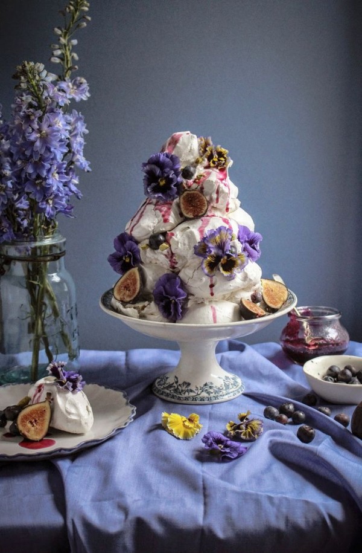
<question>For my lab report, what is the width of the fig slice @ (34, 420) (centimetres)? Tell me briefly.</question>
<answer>3.5 centimeters wide.</answer>
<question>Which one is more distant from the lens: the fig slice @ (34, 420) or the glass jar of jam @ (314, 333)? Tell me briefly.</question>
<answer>Looks like the glass jar of jam.</answer>
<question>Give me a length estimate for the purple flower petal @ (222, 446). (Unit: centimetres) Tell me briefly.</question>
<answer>around 4.7 centimeters</answer>
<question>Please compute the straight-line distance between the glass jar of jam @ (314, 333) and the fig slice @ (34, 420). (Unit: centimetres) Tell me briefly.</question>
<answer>I get 40.9 centimeters.</answer>
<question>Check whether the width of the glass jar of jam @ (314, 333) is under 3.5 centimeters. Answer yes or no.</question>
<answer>No.</answer>
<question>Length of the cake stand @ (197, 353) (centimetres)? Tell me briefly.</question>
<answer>Roughly 22.1 centimeters.</answer>
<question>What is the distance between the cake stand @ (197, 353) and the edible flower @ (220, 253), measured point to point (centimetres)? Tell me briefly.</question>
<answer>Estimated: 14.7 centimeters.</answer>
